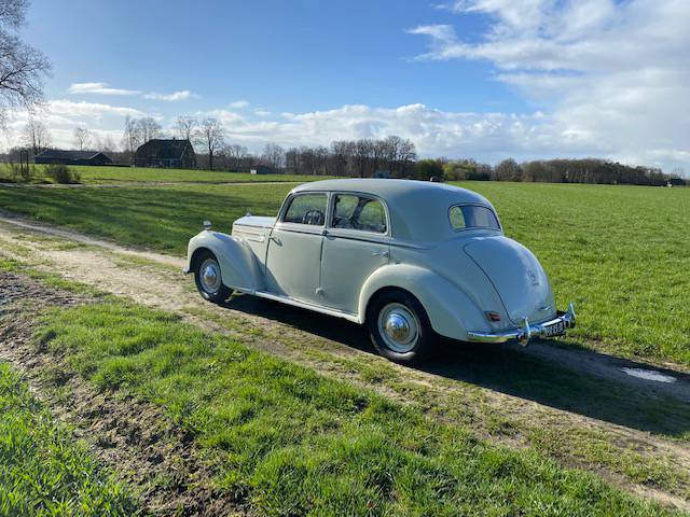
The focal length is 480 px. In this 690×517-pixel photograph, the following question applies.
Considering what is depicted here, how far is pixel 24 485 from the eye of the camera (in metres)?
2.94

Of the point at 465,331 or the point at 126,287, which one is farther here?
the point at 126,287

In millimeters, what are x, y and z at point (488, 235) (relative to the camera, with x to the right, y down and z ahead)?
(1643, -265, 5473)

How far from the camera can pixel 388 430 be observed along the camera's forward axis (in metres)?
3.65

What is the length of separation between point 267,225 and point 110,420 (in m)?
3.40

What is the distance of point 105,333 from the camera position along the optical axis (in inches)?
211

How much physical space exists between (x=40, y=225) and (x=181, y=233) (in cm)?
491

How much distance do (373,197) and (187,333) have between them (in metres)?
2.67

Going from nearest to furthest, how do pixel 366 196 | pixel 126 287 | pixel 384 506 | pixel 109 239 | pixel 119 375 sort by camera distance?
pixel 384 506, pixel 119 375, pixel 366 196, pixel 126 287, pixel 109 239

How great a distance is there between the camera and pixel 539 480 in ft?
10.2

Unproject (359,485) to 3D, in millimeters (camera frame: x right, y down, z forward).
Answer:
(91, 1416, 2990)

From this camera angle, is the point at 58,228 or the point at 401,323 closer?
the point at 401,323

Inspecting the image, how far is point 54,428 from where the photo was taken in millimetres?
3705

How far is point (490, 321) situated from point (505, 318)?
184 millimetres

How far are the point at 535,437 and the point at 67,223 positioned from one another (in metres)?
15.9

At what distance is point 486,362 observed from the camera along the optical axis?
5.35 m

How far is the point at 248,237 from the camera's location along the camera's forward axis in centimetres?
688

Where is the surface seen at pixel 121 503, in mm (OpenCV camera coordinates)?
(-1355, 1485, 2902)

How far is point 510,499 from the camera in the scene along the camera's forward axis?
293 cm

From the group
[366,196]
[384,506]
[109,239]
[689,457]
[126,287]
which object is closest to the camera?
[384,506]

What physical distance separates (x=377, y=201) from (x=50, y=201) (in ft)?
67.8

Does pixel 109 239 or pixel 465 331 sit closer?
pixel 465 331

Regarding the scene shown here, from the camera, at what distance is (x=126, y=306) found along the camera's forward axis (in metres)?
6.60
